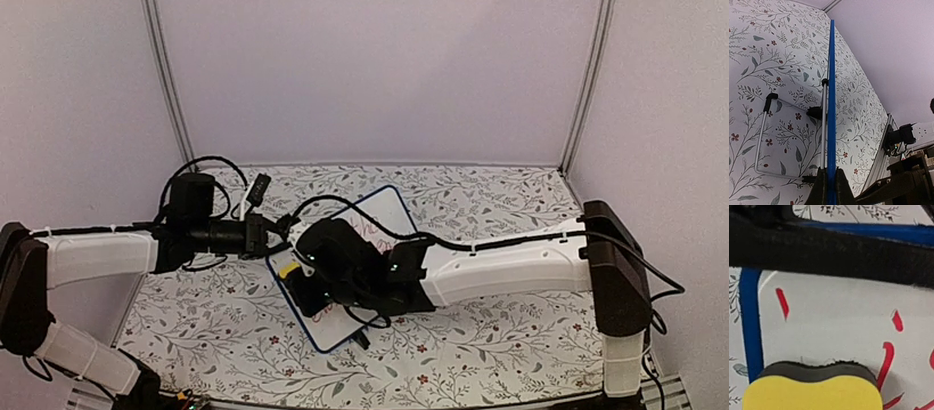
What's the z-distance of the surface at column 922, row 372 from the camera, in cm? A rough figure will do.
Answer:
10 cm
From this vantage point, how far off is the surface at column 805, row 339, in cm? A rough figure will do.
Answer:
10 cm
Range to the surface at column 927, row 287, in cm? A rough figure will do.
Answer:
8 cm
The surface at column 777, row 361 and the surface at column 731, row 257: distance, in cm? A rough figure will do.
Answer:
4 cm
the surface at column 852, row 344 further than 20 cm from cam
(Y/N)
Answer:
N
